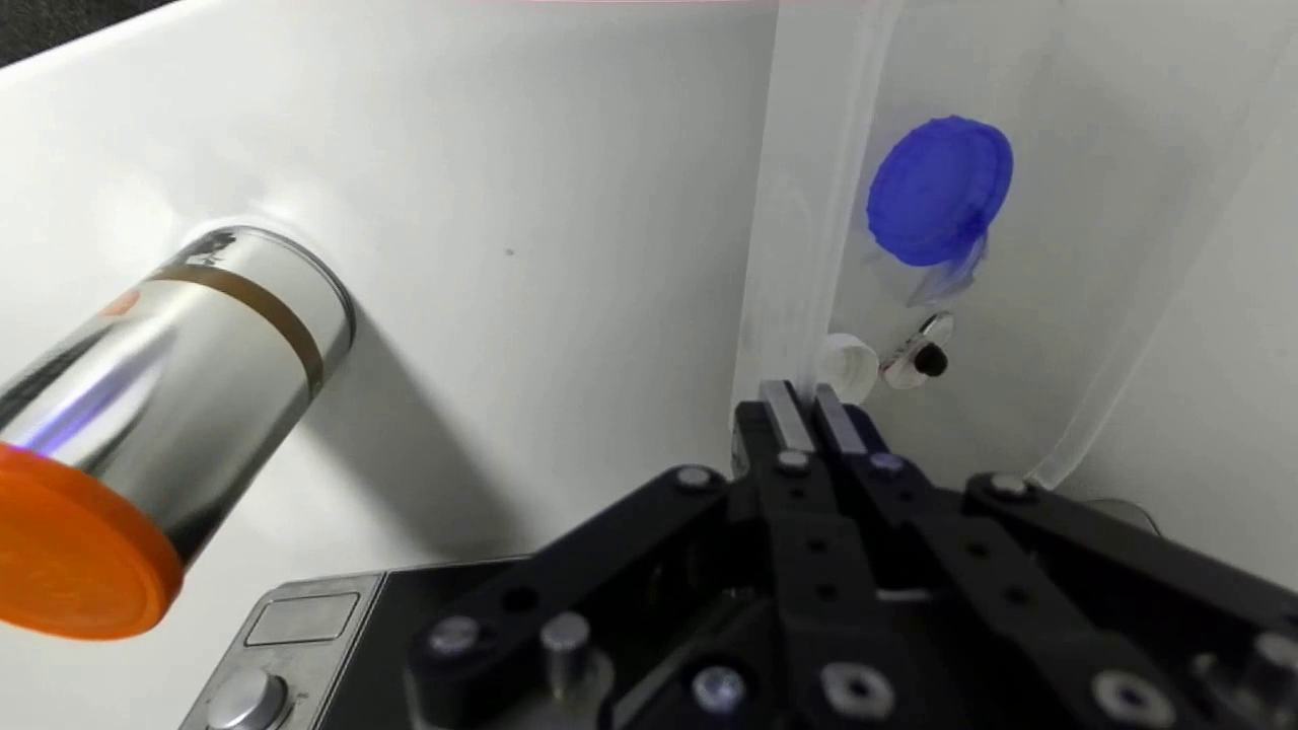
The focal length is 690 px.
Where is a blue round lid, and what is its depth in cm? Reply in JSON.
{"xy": [940, 190], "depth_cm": 22.3}
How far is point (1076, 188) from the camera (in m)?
0.23
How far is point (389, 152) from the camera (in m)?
0.25
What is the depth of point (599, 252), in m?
0.26
